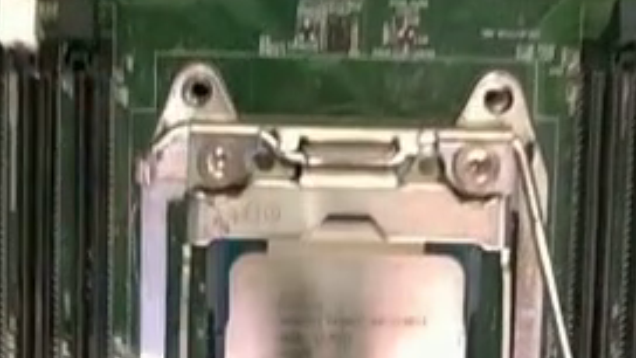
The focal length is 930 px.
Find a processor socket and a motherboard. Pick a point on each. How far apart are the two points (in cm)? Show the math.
Processor socket: pixel (323, 260), depth ≈ 16.9 cm
Motherboard: pixel (475, 12), depth ≈ 17.5 cm
Difference across the image ≈ 5.4 cm
Depth difference = 17.5 - 16.9 = 0.6 cm
Straight-line distance = sqrt(difference across the image^2 + depth difference^2) = sqrt(5.4^2 + 0.6^2) = 5.4 cm
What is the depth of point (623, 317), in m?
0.176
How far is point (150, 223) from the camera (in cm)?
17.4
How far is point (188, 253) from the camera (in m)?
0.173
